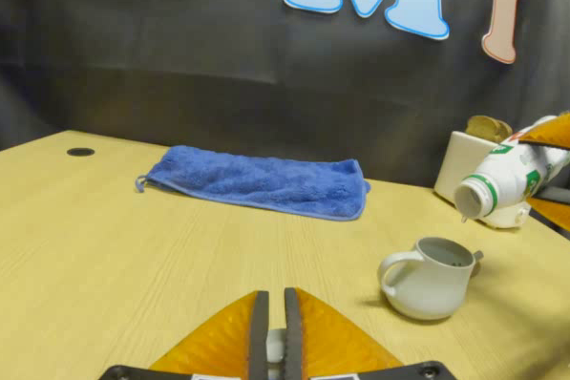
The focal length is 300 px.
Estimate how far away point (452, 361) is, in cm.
16.6
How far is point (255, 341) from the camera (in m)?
0.085
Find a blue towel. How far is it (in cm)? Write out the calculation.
Location: (314, 189)
Endpoints: (147, 174), (367, 191)
Span in pixels = √((367 − 147)² + (191 − 174)²) = 221 px
True span ≈ 37.3 cm
Depth = focal length × true span ÷ span in pixels = 300 × 37.3 ÷ 221 = 50.6 cm
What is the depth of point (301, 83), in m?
0.635
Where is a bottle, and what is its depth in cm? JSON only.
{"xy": [518, 167], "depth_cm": 23.1}
